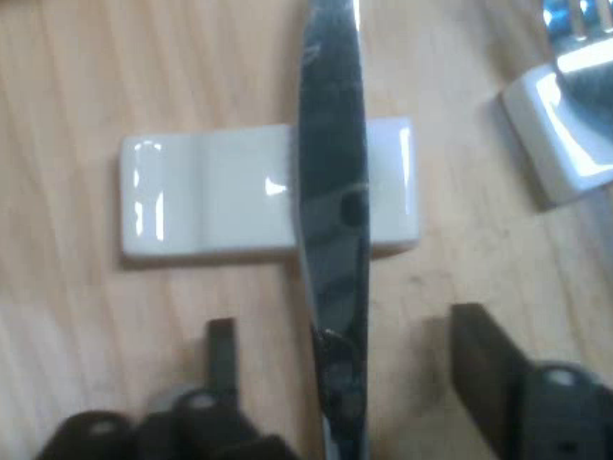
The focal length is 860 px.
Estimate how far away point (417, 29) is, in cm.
22.6
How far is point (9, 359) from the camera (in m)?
0.234
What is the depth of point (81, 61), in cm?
24.3
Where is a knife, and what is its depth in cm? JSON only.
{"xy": [334, 144], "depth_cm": 20.5}
